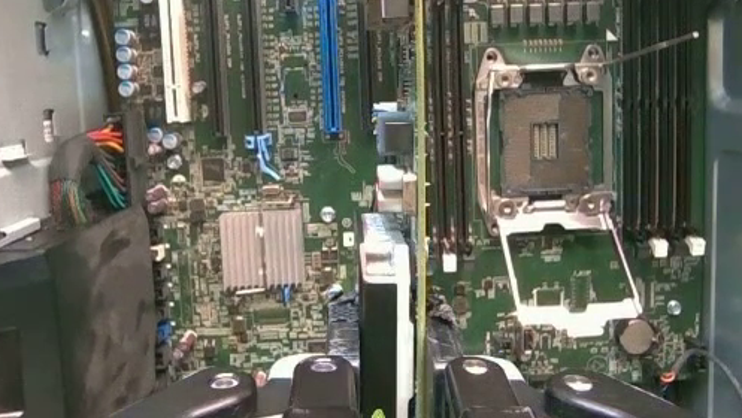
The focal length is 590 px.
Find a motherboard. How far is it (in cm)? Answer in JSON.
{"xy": [276, 103], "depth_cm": 32.1}
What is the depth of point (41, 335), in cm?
20.7
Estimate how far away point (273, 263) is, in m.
0.32
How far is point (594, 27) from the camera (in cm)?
32.0
